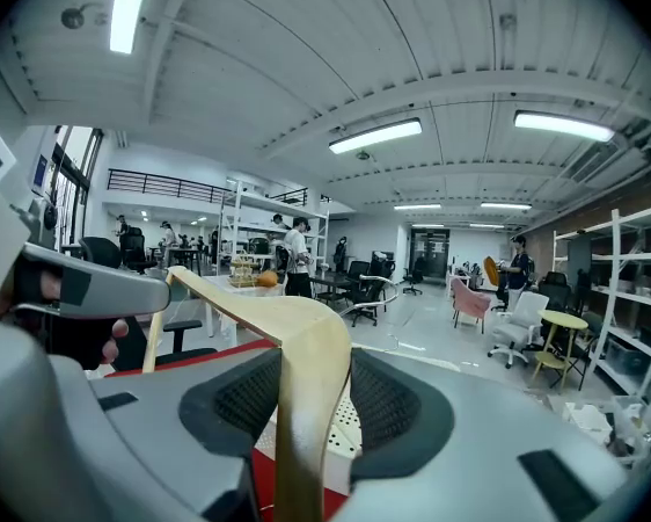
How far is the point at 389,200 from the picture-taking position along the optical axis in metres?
5.05

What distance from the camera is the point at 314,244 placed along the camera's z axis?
150.33 inches

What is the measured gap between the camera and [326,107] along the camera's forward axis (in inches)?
70.03

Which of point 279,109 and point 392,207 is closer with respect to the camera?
point 279,109

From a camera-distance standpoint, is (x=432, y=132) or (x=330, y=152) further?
(x=330, y=152)

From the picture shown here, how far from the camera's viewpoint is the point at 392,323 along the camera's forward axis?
281.5 cm

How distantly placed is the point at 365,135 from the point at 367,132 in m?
0.04

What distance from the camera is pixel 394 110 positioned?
66.78 inches

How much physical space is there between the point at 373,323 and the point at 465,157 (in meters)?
3.24

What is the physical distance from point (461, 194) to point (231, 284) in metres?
5.37

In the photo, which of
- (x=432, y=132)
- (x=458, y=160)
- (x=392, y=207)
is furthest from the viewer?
(x=392, y=207)

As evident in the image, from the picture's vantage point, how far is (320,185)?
4.12 metres

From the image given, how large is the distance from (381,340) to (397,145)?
2.98m

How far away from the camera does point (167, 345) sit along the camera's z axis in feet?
4.56

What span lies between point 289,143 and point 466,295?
3.83 meters

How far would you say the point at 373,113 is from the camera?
1583 millimetres

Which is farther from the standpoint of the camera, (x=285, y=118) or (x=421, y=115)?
(x=285, y=118)

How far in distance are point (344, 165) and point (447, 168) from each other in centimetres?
200.8

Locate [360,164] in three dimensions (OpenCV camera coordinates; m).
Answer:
(0.717, -1.929, 3.227)

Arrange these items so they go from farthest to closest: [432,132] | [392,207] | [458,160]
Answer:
[392,207], [458,160], [432,132]

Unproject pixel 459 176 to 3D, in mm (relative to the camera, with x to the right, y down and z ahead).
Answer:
(2775, -1728, 2950)

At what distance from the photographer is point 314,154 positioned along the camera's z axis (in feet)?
9.90

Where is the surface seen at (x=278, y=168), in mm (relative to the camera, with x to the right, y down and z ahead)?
(-943, -1885, 3269)
